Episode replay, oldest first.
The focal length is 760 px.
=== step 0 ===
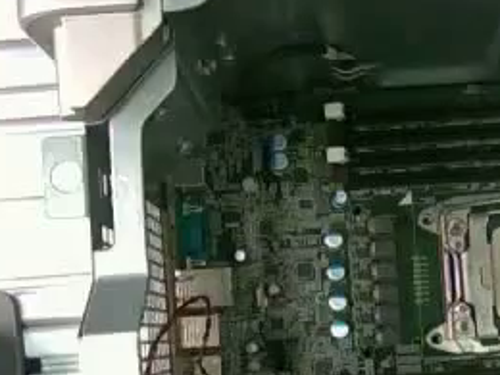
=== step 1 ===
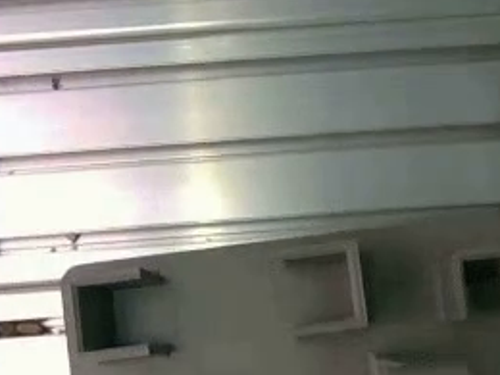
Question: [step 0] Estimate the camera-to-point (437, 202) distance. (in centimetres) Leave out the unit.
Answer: 35.3

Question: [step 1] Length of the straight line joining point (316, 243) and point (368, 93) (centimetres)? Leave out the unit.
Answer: 8.0

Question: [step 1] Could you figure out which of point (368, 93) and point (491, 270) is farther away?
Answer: point (368, 93)

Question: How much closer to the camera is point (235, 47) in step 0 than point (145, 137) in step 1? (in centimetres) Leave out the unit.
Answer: 8.3

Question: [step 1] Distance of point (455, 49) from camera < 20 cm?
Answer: no

